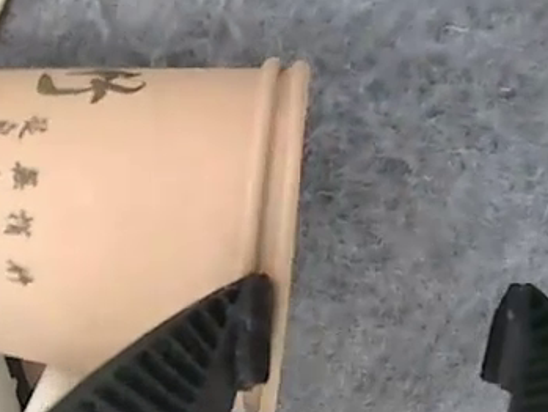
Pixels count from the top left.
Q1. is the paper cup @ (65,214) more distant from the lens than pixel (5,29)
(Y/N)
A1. N.

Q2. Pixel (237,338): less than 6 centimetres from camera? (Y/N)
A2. N.

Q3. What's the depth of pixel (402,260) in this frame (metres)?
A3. 0.194 metres or so.

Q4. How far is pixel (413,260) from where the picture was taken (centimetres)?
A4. Close to 19.4 centimetres.

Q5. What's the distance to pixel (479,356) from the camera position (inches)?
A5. Depth: 8.1 inches.

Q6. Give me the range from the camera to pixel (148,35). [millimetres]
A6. Roughly 171 millimetres from the viewpoint.

